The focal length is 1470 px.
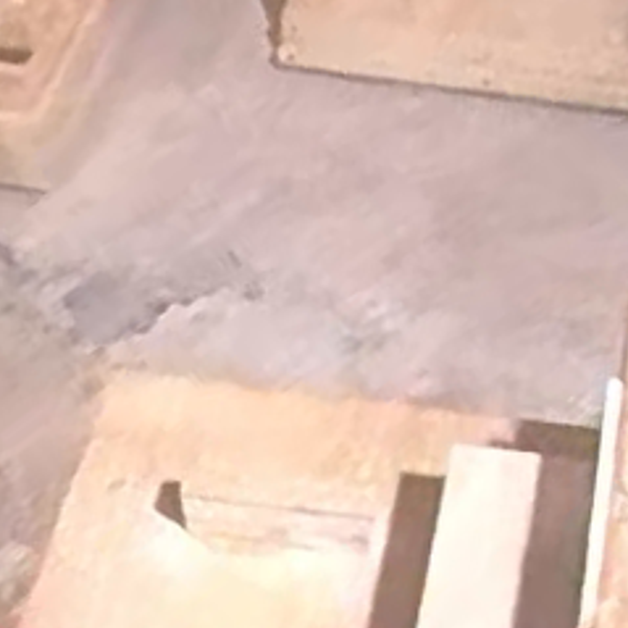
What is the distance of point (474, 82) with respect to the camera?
6.248 ft

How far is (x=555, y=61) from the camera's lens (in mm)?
1835

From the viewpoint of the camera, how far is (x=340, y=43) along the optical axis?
6.703 feet

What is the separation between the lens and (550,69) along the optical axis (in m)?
1.840

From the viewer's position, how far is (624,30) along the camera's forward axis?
1793 millimetres

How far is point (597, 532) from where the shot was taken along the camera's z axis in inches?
19.28

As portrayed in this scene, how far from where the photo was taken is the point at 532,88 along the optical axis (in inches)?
73.53
